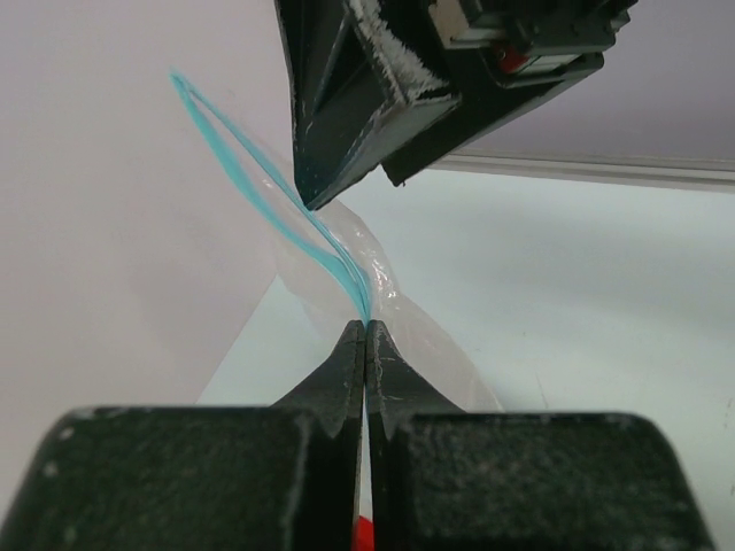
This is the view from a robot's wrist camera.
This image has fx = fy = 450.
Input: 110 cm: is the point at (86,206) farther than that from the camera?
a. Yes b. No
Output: b
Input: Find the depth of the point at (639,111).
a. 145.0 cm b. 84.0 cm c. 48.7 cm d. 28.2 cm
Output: c
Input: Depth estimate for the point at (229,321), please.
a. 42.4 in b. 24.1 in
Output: b
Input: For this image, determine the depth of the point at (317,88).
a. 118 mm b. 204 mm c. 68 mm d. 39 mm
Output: a
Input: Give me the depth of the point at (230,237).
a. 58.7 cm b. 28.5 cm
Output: a
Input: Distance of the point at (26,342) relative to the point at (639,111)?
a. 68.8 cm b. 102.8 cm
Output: a
